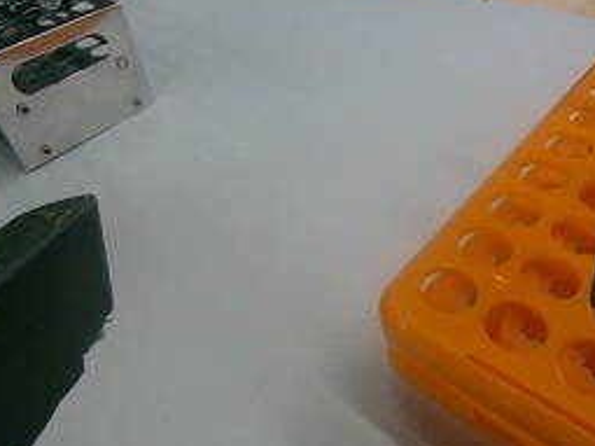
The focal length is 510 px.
What's the depth to the metal rack located at (43, 66), in cm? Return JSON.
Answer:
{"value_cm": 31.8}
What's the depth to the surface at (78, 162), in cm? Return JSON.
Answer:
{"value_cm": 33.3}
What's the depth to the surface at (269, 349), in cm? Return JSON.
Answer:
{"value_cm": 21.0}
What's the depth to the surface at (68, 103), in cm? Return JSON.
Answer:
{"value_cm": 33.1}
What's the depth to the surface at (257, 323), in cm? Return JSON.
Answer:
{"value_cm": 22.0}
What's the depth to the surface at (248, 145), in cm? Return JSON.
Answer:
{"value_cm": 31.8}
Figure out whether the surface at (460, 103) or the surface at (68, 248) is nearer the camera. Return JSON.
Answer:
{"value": "surface at (68, 248)"}
